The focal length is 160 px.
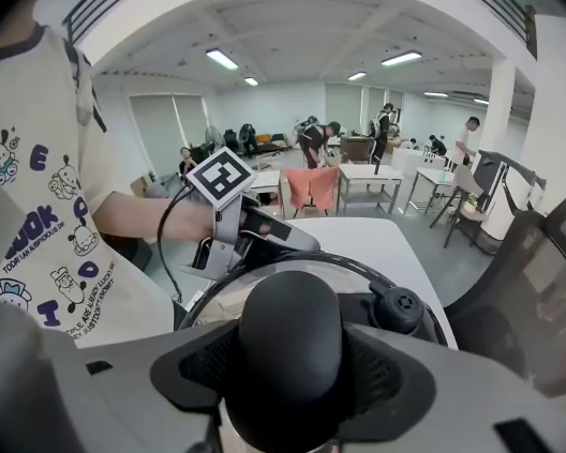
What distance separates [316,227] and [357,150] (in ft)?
14.71

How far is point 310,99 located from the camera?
475.9 centimetres

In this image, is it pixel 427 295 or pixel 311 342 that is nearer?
pixel 311 342

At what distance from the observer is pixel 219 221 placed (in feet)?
0.62

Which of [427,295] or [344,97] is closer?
[427,295]

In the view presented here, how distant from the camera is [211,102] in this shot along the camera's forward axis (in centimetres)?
468.5

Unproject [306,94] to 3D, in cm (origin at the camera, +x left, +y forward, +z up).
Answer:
(-71.4, 467.6, 444.5)

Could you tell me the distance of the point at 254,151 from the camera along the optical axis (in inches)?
191.85

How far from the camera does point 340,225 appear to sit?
592 mm

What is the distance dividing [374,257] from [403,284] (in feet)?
0.38

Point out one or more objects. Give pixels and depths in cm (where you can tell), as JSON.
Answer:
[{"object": "small black valve", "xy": [404, 307]}, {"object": "round black knob", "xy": [289, 336], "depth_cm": 6.6}]

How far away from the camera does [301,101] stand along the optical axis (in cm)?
481.1

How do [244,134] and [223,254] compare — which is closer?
[223,254]

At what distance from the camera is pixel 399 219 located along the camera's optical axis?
1.86 meters

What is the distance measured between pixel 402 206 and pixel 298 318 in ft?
9.03

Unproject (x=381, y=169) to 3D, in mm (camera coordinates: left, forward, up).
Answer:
(-1212, 1798, 735)

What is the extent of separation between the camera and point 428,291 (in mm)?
304

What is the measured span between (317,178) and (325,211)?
0.54m
